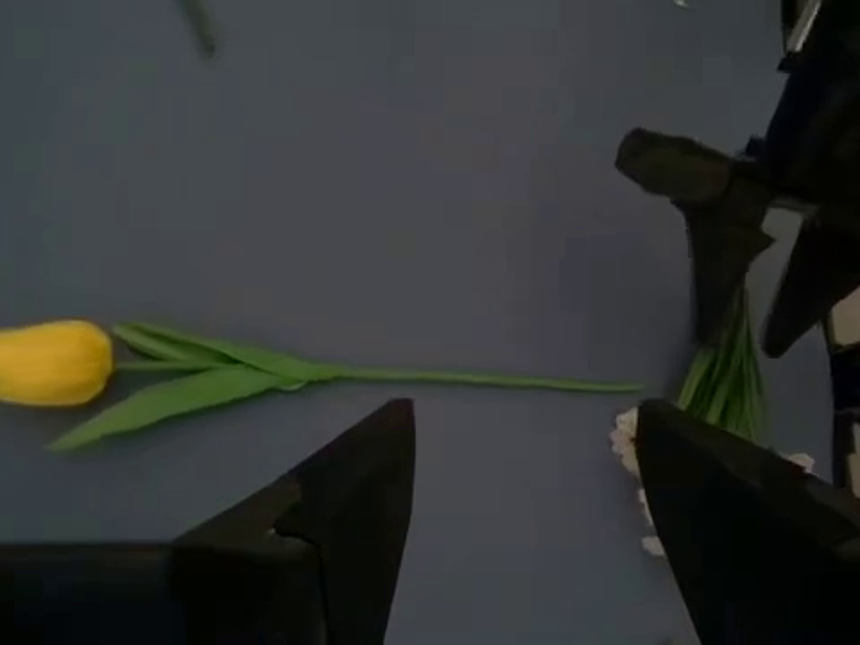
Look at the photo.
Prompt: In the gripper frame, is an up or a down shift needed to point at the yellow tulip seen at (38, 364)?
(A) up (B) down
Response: B

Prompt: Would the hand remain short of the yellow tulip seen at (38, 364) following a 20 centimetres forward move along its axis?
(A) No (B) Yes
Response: A

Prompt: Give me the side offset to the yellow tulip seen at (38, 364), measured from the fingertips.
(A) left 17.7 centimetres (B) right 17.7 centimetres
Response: A

